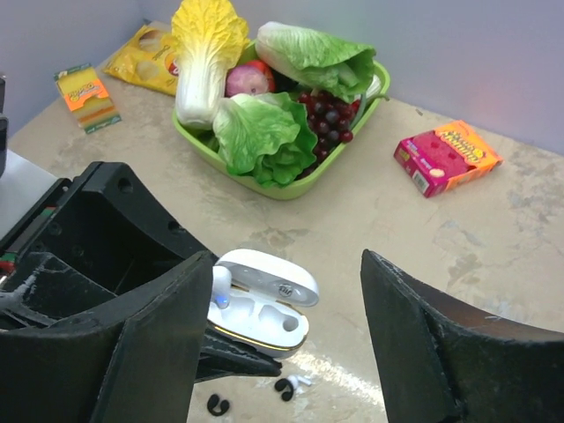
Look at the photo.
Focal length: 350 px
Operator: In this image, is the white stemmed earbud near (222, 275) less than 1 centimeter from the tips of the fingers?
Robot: no
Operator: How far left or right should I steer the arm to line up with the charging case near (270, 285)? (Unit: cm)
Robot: 0.8 centimeters to the left to line up with the charging case near (270, 285).
